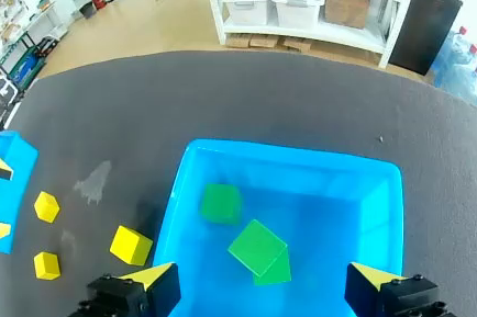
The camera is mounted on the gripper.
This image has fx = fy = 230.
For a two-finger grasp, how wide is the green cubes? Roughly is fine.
30 millimeters
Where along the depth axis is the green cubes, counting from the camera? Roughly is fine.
149 millimeters
